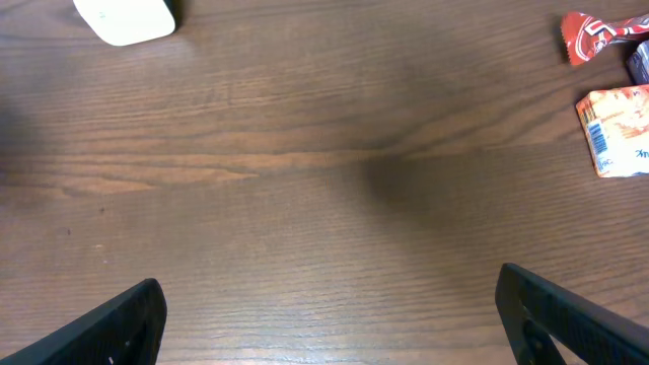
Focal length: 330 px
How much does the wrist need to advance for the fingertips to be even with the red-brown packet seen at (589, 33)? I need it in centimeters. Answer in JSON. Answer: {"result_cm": 25.0}
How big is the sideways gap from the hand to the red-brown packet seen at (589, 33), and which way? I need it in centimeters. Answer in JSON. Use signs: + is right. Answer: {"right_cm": 23.8}
